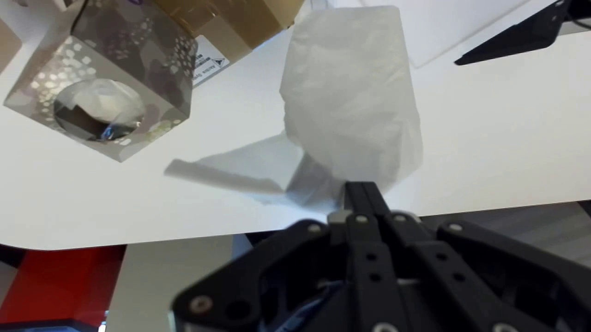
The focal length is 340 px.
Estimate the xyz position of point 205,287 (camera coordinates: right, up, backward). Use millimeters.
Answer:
(-25, -32, -92)

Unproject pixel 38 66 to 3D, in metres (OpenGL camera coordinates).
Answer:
(-0.210, 0.081, -0.273)

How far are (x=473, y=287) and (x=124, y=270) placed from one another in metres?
2.565

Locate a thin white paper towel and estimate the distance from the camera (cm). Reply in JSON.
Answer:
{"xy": [351, 92], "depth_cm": 17.9}

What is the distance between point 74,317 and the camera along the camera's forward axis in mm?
1925

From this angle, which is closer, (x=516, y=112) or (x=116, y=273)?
(x=516, y=112)

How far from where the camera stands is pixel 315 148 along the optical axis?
0.586ft

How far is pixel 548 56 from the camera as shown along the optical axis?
50.0cm

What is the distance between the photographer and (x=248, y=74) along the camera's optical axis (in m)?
0.499

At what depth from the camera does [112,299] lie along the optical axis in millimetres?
2165

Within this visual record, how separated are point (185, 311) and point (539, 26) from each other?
46.7 centimetres

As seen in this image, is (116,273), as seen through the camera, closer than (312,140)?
No

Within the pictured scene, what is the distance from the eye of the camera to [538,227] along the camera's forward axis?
971mm

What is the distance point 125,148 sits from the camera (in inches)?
13.72

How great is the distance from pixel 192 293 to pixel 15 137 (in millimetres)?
680

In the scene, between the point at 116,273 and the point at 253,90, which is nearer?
the point at 253,90

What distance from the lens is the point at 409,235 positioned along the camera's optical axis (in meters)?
0.116

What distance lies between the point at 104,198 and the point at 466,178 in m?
0.805
